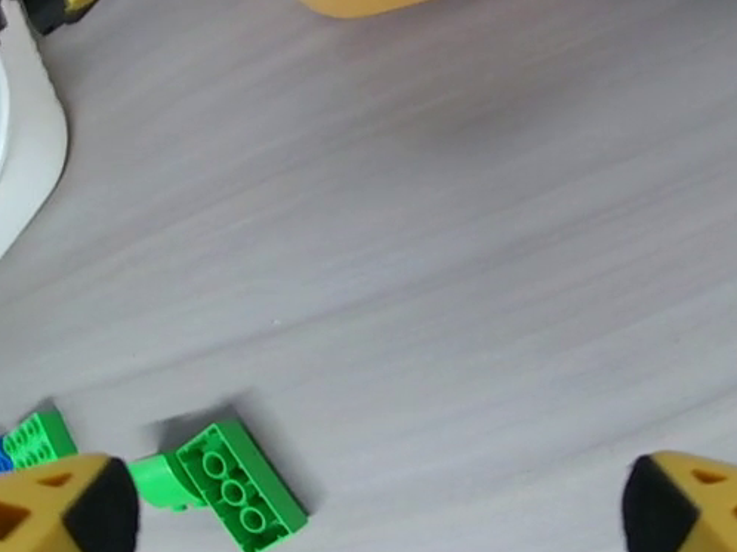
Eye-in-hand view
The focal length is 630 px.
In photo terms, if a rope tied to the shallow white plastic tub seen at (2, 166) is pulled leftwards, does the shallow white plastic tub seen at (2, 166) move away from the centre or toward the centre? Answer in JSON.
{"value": "away from the centre"}
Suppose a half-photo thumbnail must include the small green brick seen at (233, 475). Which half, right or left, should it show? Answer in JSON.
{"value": "left"}
